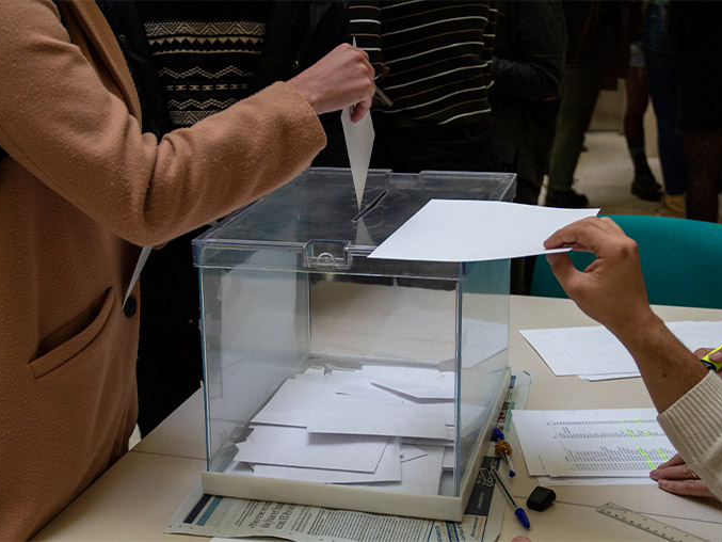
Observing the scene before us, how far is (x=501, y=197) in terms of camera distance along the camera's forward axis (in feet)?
4.06

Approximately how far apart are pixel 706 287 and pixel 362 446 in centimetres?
117

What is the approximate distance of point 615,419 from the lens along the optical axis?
1230 millimetres

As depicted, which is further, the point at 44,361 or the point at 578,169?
the point at 578,169

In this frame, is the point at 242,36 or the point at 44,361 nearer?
the point at 44,361

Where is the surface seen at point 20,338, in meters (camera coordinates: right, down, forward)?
(-0.38, 0.08, 0.86)

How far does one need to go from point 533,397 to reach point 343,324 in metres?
0.35

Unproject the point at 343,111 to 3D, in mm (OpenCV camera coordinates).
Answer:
(-23, -213, 1039)

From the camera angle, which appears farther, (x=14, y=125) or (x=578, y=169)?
(x=578, y=169)

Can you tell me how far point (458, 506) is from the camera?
3.16ft

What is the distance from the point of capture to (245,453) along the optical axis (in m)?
1.08

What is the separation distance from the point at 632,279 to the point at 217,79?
975mm

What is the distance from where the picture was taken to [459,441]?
990 mm

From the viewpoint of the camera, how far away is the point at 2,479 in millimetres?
877

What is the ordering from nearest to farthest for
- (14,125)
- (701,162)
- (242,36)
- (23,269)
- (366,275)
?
(14,125)
(23,269)
(366,275)
(242,36)
(701,162)

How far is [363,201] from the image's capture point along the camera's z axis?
1238mm

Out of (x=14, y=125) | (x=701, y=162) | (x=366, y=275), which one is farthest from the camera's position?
(x=701, y=162)

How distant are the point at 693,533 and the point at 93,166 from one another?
81cm

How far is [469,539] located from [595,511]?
0.18 m

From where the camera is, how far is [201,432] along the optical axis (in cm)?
122

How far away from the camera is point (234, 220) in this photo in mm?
1130

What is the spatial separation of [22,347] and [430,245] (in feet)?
1.60

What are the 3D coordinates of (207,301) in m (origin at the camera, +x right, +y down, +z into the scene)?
(-0.21, 0.04, 1.05)
